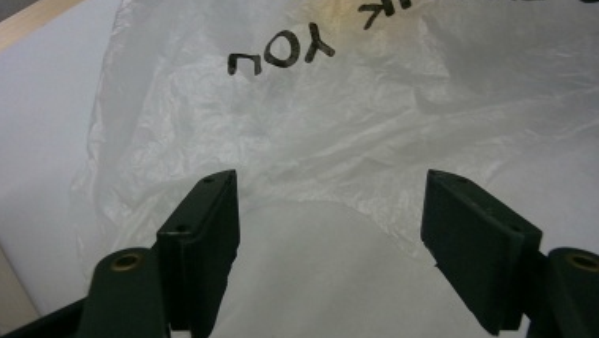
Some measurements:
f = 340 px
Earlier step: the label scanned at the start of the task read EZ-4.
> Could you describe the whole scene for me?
A crinkled, translucent plastic sheet or bag is spread over a pale surface, with upside-down black letters near the top of the view. Two dark gripper fingers reach in from the lower left and lower right with an open gap between them. Light wood-colored edges show along the left side.
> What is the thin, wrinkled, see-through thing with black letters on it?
A plastic bag
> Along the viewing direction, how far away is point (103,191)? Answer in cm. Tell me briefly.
22.0 cm, roughly.
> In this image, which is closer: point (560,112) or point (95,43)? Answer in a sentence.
That would be point (560,112).
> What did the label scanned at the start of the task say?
The label scanned at the start read EZ-4.
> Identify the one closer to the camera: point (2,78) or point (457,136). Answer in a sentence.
Point (457,136) is closest.
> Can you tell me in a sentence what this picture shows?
Two dark gripper fingers are held open over a thin, see-through plastic bag with black lettering, lying on a white surface.
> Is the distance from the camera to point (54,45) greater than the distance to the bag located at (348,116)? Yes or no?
yes
